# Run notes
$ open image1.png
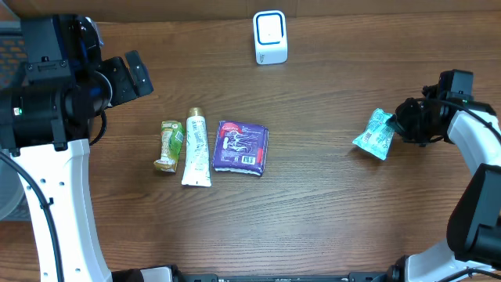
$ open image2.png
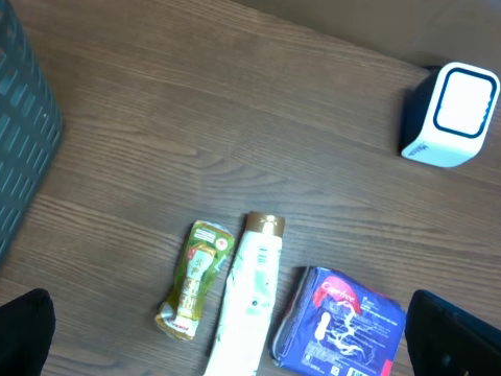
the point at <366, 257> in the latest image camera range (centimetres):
48.2
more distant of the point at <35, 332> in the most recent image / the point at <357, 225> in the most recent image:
point at <357, 225> in the most recent image
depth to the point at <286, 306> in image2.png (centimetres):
44.4
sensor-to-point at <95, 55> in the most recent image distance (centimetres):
47.0
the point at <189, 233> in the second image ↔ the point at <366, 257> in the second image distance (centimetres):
24.7
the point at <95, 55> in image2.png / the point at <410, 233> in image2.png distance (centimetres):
52.0
